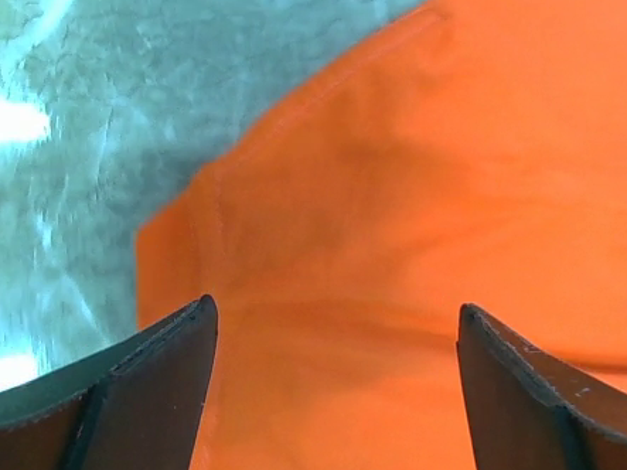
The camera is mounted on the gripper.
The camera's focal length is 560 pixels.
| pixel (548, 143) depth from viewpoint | 9.4 in. |
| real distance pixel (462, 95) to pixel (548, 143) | 2.0 in. |
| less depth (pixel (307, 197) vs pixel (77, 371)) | Pixel (77, 371). |
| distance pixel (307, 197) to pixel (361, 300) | 1.9 in. |
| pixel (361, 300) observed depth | 8.7 in. |
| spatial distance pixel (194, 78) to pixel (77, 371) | 4.5 in. |
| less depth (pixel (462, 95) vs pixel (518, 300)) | Pixel (462, 95). |
